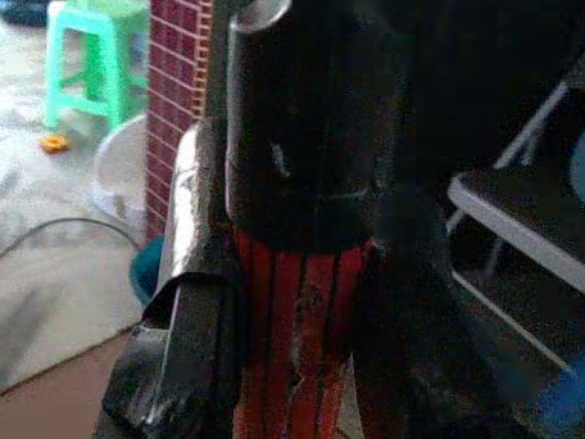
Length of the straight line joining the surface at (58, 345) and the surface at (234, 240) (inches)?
about 44.6 inches
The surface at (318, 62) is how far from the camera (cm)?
about 5.9 centimeters
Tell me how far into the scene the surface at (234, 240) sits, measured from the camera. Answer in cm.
about 7.6 centimeters
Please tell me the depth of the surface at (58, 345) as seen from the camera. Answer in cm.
about 106.5 centimeters
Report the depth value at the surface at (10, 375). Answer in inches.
about 38.9 inches
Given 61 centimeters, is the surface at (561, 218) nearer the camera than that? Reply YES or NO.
NO
